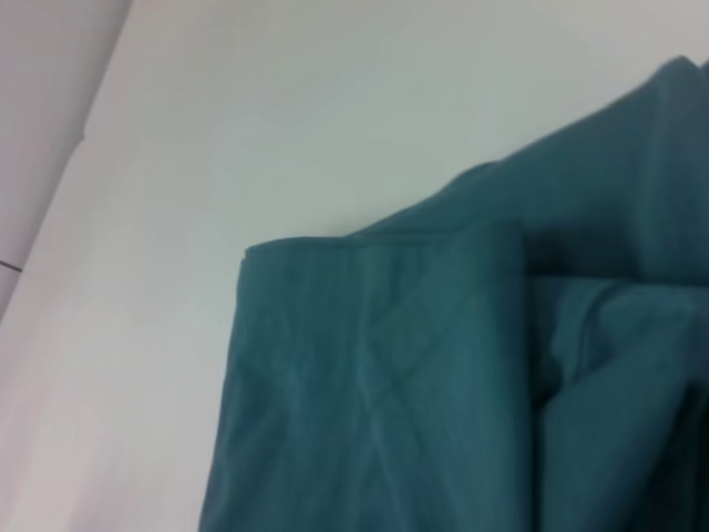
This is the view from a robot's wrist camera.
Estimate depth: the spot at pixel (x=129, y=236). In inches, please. 22.0 in
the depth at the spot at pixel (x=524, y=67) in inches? 12.3 in
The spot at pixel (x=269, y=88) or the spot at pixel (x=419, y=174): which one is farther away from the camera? the spot at pixel (x=269, y=88)
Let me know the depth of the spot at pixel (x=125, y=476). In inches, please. 16.3 in
